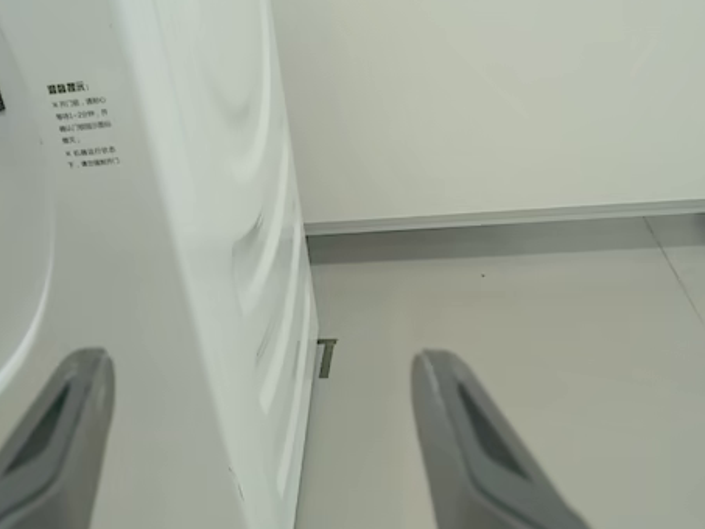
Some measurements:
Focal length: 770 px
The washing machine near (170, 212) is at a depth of 42 cm.
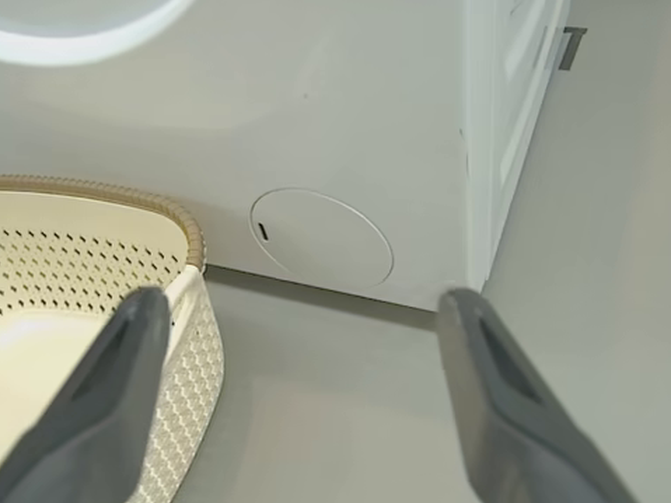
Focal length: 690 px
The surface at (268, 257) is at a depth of 56 cm.
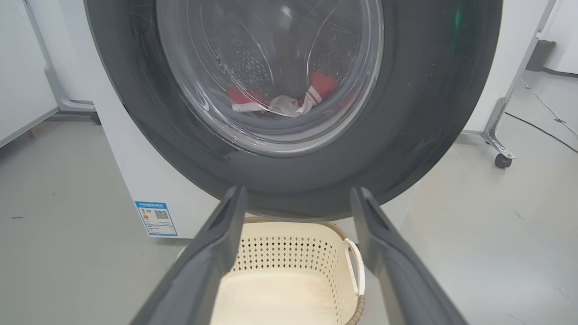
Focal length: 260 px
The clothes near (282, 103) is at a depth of 50 cm.
